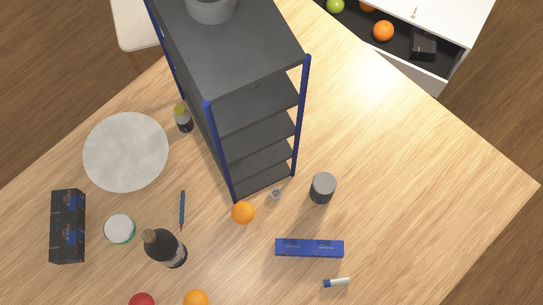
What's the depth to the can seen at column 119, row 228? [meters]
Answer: 1.35
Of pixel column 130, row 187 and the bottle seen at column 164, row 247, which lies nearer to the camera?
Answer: bottle seen at column 164, row 247
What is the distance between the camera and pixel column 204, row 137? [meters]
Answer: 1.46
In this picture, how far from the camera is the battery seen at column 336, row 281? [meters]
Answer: 1.31
